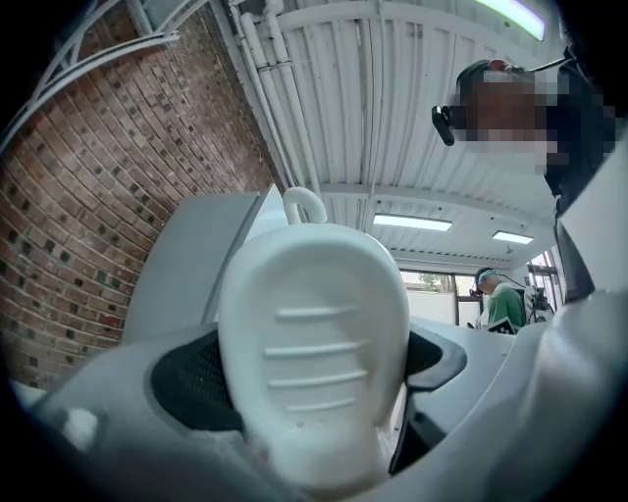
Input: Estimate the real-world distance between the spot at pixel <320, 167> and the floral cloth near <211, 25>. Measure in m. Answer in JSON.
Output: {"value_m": null}
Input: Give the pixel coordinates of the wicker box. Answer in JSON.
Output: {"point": null}
Input: What distance is the soap dish near <314, 373> from the camera at? Measure in m. Answer in JSON.
Output: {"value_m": 0.08}
